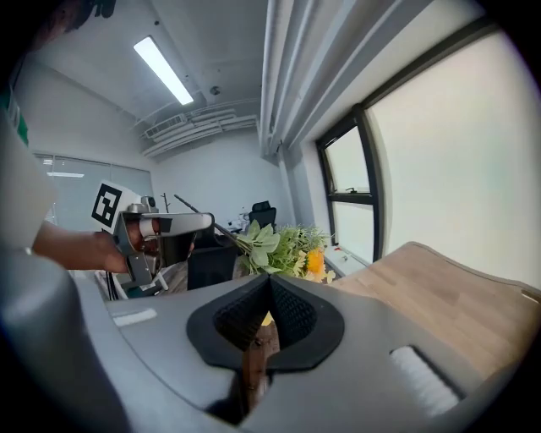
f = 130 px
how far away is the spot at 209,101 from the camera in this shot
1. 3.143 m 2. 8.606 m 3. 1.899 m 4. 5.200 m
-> 3
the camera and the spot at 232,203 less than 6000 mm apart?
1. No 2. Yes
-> 2
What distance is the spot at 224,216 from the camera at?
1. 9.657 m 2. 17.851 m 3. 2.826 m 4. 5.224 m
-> 3
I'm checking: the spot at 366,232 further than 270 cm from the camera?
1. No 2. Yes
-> 1
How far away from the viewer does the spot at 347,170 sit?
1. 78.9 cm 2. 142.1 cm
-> 2
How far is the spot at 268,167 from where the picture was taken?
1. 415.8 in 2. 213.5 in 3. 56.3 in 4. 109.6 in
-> 4
